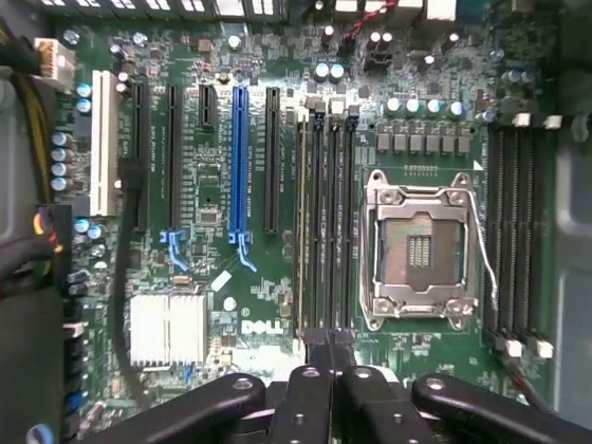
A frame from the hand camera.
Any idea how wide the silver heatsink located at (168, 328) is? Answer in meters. 0.047 m.
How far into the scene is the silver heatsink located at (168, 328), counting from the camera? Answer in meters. 0.255 m.
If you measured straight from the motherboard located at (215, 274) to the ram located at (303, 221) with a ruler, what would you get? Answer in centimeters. 6.6 cm.
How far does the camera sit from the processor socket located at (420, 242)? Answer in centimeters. 26.9 cm.
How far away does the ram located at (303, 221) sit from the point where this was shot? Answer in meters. 0.265 m.
